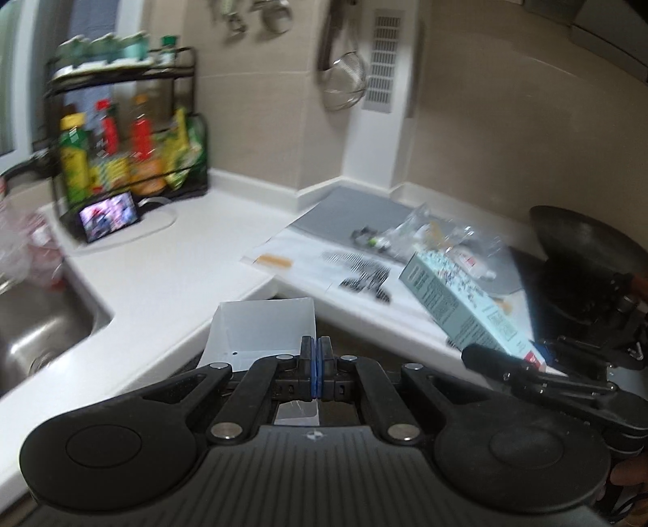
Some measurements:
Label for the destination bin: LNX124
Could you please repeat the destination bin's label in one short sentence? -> The destination bin's label is LNX124.
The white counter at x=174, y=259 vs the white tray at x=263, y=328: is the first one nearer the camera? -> No.
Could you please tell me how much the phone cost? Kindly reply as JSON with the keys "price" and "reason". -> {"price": null, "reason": "The price of the phone cannot be told from the photo."}
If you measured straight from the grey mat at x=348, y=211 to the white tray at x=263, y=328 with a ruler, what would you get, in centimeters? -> About 56.3 centimetres.
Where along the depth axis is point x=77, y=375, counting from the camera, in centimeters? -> About 26.0 centimetres.
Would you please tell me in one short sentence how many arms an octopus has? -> An octopus has eight arms.
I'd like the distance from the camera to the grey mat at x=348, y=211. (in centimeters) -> About 71.4 centimetres.
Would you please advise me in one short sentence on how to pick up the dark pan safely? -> Please check that it is cool first, then lift it steadily by its handle.
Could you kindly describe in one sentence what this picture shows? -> The picture shows a kitchen corner with a pale worktop, a sink, a rack of bottles, a box and a dark pan, seen past black gripper parts in the foreground.
